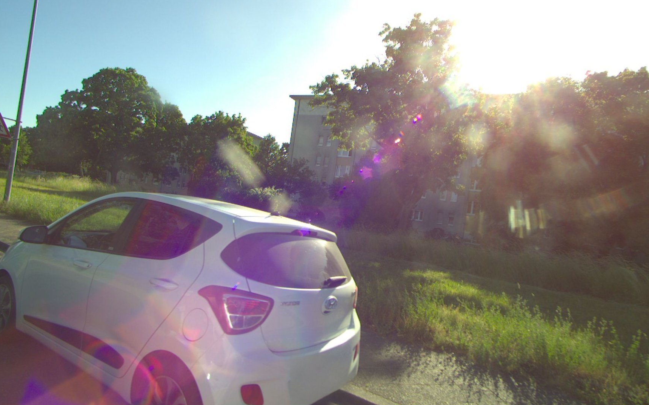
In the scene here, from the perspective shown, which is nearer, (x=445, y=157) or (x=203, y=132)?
(x=445, y=157)

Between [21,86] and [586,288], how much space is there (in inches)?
736

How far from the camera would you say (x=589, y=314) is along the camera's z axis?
7.46 metres

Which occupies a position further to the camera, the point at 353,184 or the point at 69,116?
the point at 69,116

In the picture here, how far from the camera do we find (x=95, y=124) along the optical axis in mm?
46224

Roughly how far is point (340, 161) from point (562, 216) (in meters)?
30.6

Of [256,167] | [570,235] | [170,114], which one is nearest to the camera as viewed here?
[570,235]

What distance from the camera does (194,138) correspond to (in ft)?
167

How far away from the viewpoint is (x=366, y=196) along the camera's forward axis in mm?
32323

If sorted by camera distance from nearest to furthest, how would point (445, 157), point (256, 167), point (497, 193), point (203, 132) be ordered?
point (445, 157), point (497, 193), point (203, 132), point (256, 167)

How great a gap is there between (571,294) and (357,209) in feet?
70.8

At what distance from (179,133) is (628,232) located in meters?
50.1

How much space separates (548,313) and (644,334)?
1420mm

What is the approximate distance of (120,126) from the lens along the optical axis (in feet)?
161

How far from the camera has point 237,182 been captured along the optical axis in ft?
190

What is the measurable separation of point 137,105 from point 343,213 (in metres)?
33.6

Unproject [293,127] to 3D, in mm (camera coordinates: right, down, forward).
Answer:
(-4288, -10091, 52359)

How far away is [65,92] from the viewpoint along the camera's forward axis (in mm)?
46362

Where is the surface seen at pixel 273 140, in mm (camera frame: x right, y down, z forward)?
(-9611, -11267, 70701)

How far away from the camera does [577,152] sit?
20277 mm

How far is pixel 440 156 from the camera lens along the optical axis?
57.2 feet

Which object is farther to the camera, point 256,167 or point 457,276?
point 256,167

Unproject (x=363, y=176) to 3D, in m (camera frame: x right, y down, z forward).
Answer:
(3.47, -2.16, 32.70)
